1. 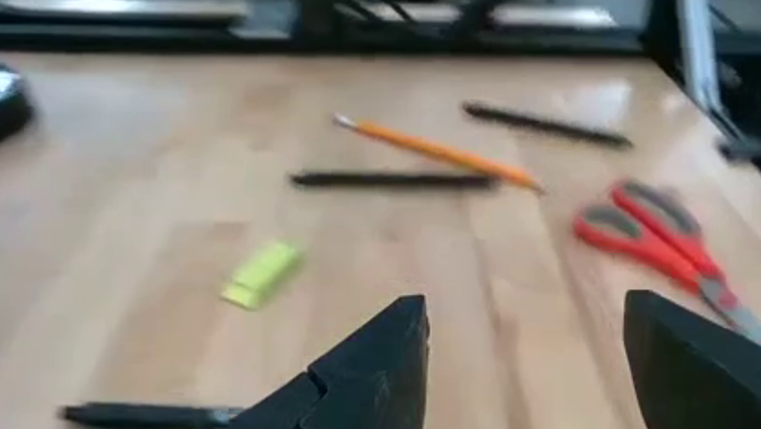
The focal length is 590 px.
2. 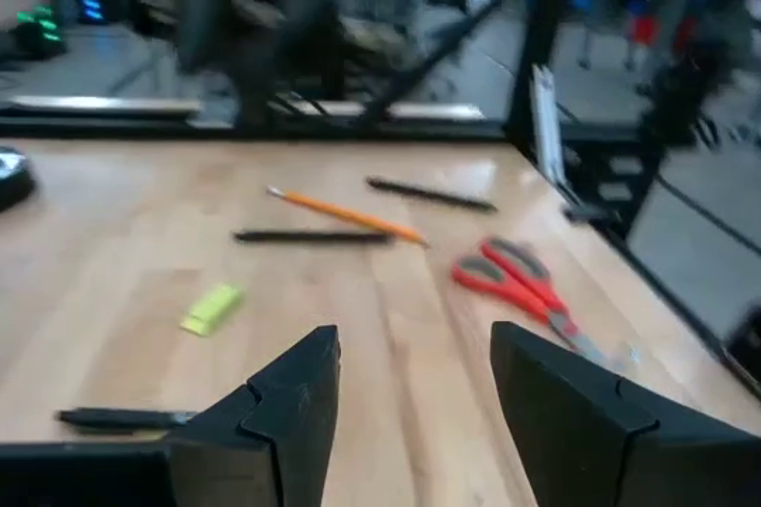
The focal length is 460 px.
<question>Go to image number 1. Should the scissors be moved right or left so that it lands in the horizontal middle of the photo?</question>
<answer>Left</answer>
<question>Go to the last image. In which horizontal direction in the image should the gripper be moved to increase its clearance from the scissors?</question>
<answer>Left</answer>
